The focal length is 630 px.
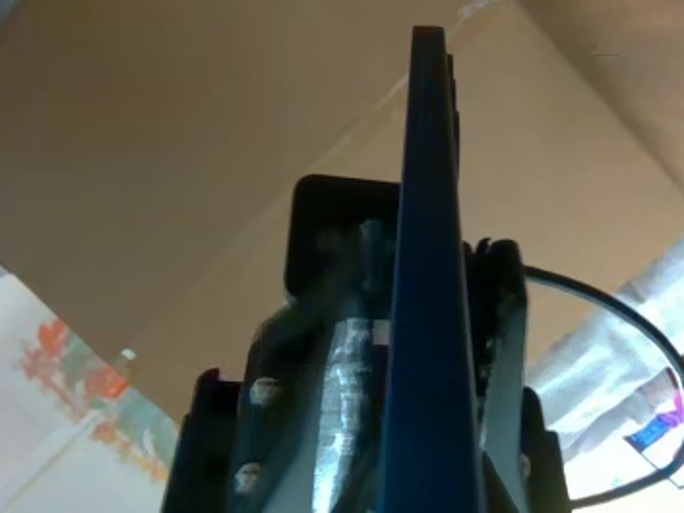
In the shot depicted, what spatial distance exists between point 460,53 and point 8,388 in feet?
6.921

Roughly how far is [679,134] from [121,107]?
0.668m

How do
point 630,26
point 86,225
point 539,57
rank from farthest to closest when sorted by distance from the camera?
point 86,225 → point 539,57 → point 630,26

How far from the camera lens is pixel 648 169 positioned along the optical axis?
2.516 ft

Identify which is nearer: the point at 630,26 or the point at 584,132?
the point at 630,26

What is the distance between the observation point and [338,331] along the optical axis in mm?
111

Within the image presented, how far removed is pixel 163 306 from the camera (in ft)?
2.958

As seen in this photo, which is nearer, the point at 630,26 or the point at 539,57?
the point at 630,26

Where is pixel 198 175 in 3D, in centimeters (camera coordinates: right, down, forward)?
(-17.9, -10.5, 84.2)

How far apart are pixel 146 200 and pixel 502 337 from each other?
0.812 meters

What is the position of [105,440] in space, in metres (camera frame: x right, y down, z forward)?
(-0.892, 0.706, 2.594)

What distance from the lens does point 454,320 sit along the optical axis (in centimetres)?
7.8

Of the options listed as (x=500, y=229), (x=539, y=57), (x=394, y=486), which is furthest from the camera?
(x=500, y=229)

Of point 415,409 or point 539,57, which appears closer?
point 415,409

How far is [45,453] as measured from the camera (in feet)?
8.008

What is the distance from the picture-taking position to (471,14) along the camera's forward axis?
2.480 ft

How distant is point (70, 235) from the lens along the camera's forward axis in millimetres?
906

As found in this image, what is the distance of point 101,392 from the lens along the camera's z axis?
2550 millimetres

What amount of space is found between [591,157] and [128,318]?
2.167ft

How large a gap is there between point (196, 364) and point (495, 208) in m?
0.463

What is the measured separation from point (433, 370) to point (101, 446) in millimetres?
2766

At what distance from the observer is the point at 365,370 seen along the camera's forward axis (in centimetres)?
11.0

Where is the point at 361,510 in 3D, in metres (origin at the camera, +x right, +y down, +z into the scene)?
(0.002, 0.028, 0.071)
